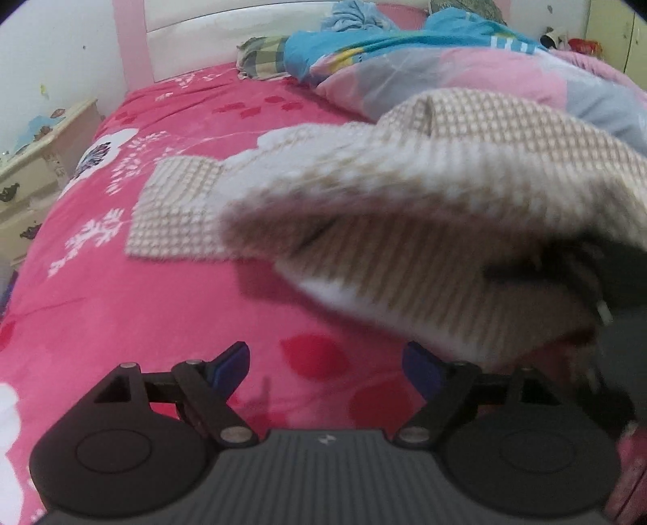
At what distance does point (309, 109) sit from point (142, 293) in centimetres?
44.4

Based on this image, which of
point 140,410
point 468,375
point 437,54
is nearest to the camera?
point 140,410

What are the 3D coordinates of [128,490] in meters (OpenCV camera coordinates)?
(-0.037, 0.040, 0.037)

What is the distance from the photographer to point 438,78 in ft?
0.982

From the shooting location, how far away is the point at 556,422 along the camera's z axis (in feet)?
0.174

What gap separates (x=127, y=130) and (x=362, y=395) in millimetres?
719

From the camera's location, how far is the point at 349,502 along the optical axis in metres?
0.042

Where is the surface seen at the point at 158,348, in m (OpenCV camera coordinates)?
(-0.140, 0.057, 0.221)

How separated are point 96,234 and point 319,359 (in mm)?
332

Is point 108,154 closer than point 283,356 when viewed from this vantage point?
No

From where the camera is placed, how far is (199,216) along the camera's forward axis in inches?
10.86

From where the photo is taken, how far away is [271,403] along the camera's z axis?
199 millimetres

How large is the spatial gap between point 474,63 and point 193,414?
0.424 m

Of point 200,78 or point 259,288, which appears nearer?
point 259,288

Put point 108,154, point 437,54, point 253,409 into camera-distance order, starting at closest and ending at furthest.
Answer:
point 253,409
point 437,54
point 108,154

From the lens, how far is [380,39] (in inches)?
16.32

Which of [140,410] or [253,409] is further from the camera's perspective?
[253,409]

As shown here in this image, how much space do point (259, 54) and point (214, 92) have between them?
184mm

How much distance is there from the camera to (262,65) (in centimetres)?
64.0

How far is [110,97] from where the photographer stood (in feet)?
2.446

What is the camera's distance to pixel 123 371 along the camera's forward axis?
0.082 metres

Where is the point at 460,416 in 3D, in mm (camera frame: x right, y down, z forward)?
(37, 37, 71)

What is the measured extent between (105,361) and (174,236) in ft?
0.463
